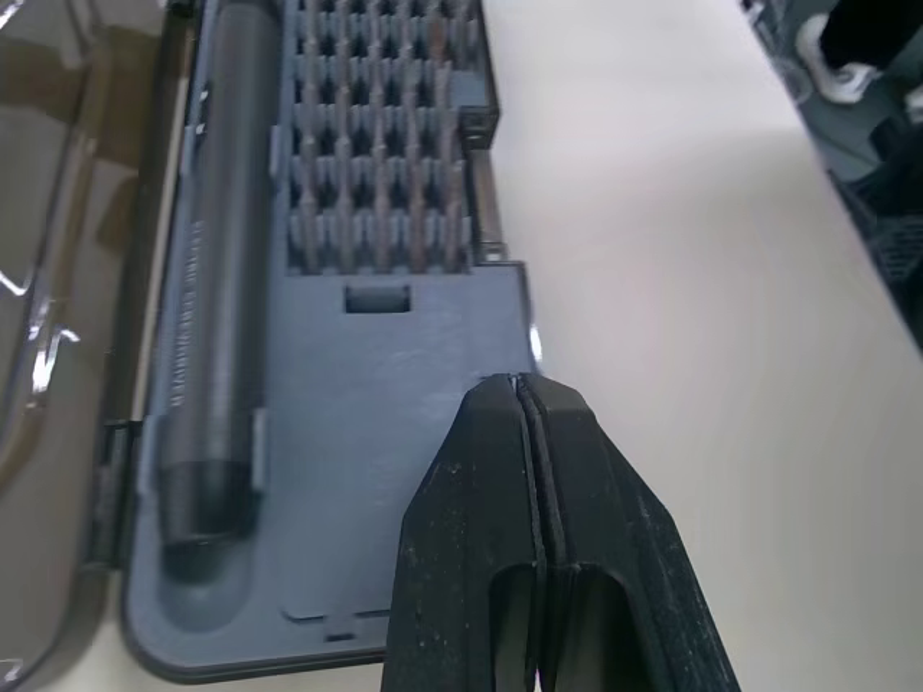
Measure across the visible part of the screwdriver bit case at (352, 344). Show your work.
Physical span: about 7.1 cm
Edge pixels: (160, 317), (533, 370)
Apparent span = sqrt((533 - 160)^2 + (370 - 317)^2) = 377 px
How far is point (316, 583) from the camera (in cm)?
9.5
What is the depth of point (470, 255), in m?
0.124
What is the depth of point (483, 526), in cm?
6.0
